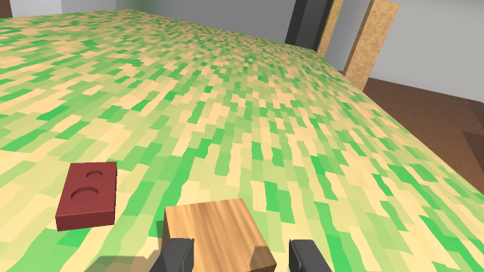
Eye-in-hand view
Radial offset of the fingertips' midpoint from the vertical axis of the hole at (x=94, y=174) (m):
0.165
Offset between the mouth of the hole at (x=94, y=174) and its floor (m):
0.003
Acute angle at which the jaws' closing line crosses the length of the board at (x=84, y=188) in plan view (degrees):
69
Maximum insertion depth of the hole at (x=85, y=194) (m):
0.004
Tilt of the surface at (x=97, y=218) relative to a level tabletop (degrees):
90
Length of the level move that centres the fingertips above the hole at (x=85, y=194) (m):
0.145
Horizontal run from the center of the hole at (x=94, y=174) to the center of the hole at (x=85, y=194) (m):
0.026
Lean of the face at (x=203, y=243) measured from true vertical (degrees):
90
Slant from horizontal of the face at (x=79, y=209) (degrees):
1
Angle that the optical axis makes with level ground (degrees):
27
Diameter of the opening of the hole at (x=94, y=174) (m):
0.013
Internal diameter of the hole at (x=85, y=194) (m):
0.019
